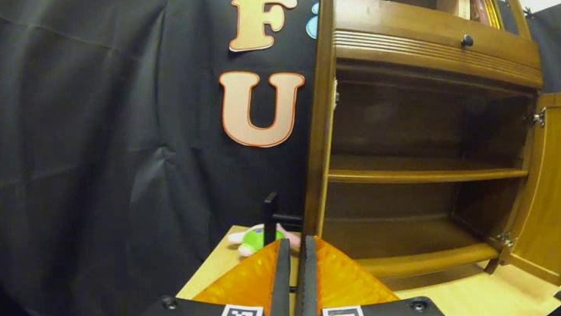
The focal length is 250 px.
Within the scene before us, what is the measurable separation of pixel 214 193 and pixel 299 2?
95.5 cm

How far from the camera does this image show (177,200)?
90.8 cm

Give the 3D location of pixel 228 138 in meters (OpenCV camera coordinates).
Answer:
(-0.200, -0.080, 0.922)

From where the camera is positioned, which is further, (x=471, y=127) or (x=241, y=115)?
(x=241, y=115)

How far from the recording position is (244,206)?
974 millimetres

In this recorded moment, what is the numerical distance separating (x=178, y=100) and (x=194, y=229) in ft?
1.98

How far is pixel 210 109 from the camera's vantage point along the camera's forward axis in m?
0.91

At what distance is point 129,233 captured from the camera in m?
0.70

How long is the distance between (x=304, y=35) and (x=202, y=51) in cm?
42.0

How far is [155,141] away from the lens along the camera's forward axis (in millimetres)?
835

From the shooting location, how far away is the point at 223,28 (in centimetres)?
85.7

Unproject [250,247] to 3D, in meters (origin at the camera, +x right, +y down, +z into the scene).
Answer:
(-0.085, 0.281, 0.637)

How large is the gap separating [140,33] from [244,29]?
0.42 m

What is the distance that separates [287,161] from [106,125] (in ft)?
2.11

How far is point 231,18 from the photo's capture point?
2.782ft

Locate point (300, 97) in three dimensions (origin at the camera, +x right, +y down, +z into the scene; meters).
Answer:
(0.070, -0.241, 0.845)

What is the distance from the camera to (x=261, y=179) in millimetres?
938

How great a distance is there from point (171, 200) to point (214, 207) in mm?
188

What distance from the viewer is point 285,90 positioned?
845mm

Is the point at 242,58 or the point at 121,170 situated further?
the point at 242,58

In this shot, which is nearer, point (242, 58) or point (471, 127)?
point (471, 127)
